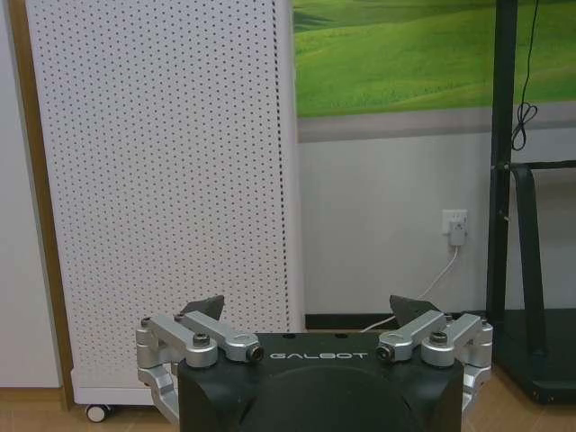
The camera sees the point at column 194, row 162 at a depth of 73.7 cm.
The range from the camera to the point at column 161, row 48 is 70.9 cm.
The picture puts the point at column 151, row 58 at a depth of 71.3 cm.
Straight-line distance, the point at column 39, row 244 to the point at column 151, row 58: 49.4 cm.
